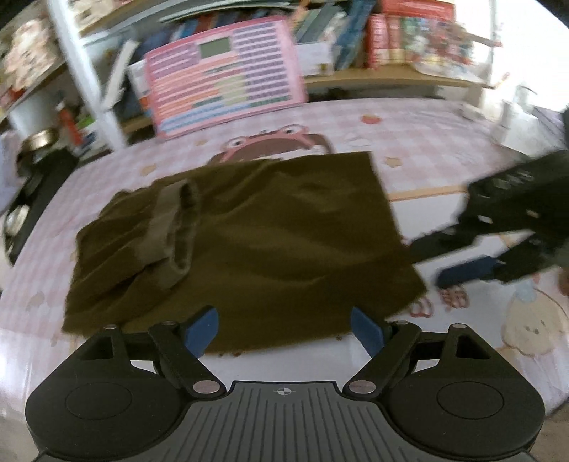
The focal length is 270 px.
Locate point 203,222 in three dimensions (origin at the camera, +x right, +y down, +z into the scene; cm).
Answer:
(-8.9, -2.4, 27.7)

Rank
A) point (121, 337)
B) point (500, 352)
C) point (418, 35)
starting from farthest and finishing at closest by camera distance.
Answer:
point (418, 35) > point (500, 352) > point (121, 337)

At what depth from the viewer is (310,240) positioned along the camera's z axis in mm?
241

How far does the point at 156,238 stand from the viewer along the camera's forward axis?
0.726ft

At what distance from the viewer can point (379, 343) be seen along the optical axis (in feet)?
0.312

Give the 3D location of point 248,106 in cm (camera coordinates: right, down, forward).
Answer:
(-7.5, -27.5, 47.3)

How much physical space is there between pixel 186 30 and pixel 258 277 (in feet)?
1.856

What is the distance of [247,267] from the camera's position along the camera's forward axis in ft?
0.765

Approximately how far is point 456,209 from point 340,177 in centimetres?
14.2

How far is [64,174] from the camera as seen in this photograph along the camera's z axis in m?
0.521

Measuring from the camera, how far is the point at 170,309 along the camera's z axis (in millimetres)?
219

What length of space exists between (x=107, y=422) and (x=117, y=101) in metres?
0.648

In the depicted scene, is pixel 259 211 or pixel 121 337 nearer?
pixel 121 337

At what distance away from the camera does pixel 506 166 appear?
0.964ft

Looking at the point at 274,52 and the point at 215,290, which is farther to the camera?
the point at 274,52

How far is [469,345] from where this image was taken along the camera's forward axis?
0.074 metres

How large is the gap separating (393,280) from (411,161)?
0.207 meters
